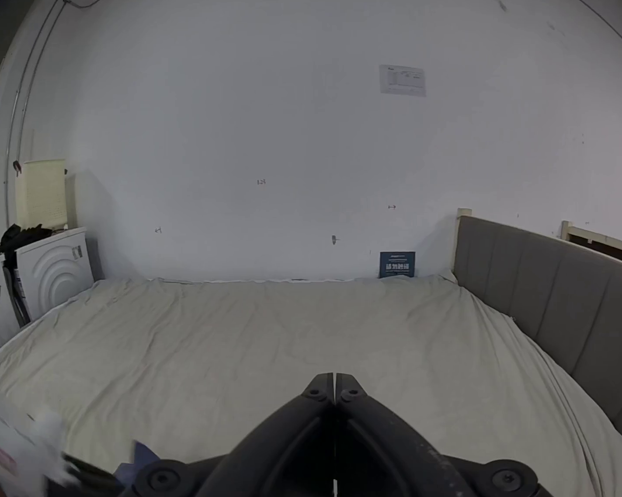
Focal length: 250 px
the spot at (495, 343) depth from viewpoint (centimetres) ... 48.5
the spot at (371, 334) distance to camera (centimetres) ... 64.0
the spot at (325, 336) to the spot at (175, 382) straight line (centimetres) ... 40.9
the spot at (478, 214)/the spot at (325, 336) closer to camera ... spot at (325, 336)
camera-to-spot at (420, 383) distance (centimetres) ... 43.1
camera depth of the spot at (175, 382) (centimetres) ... 46.5
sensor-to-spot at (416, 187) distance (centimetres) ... 107.8
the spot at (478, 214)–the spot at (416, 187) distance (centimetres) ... 37.3
